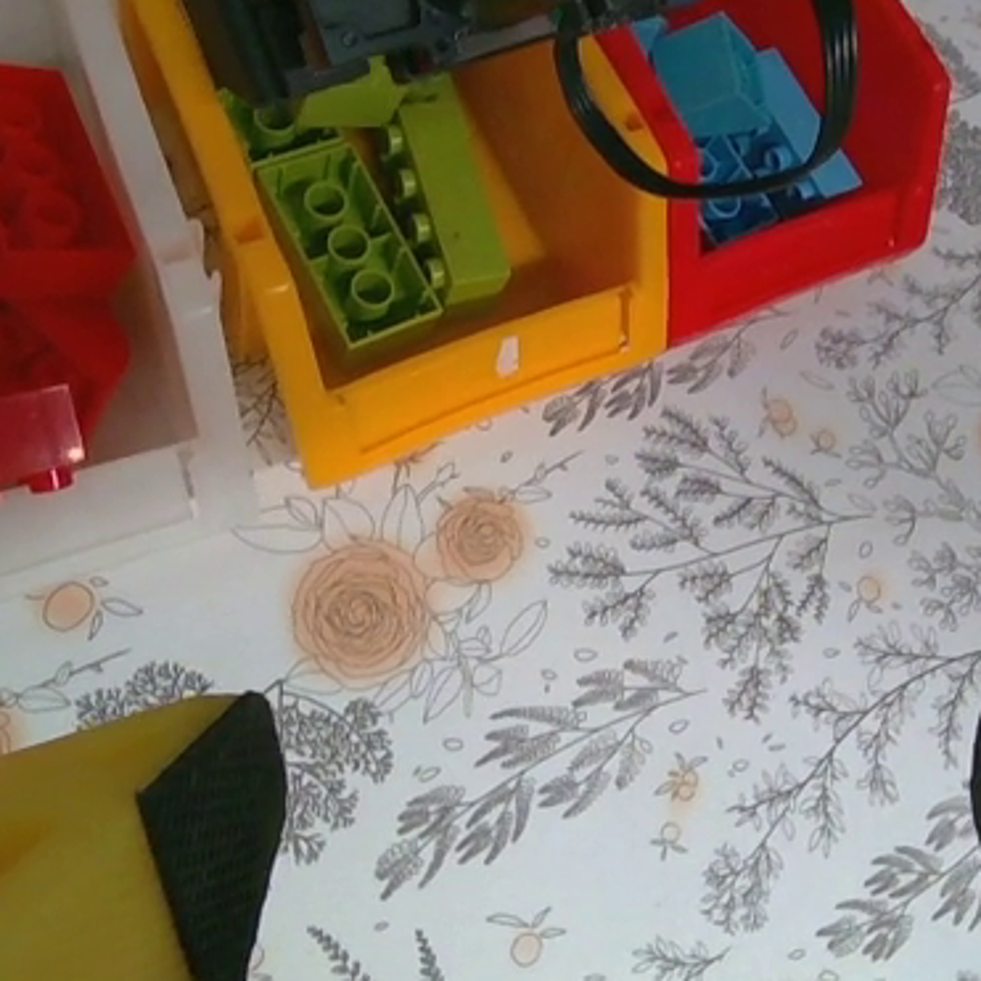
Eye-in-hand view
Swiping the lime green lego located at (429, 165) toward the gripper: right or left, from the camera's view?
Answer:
right
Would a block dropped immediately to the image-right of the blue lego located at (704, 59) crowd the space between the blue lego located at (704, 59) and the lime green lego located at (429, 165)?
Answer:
no
